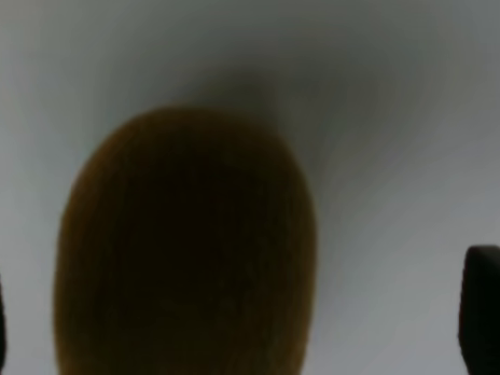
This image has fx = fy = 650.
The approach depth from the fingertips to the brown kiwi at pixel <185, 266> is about 7 millimeters.
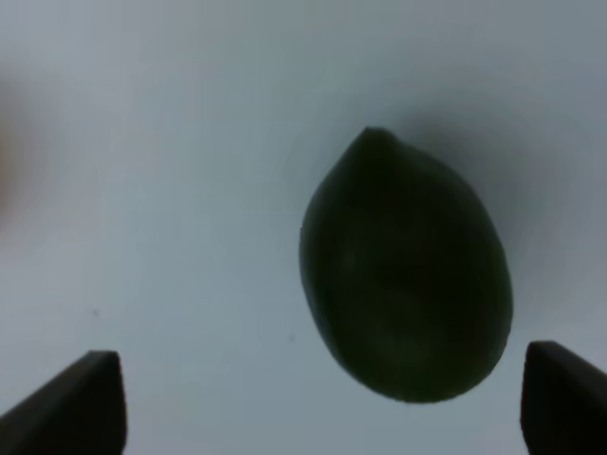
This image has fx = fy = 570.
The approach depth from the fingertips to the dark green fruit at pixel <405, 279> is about 32 millimeters.
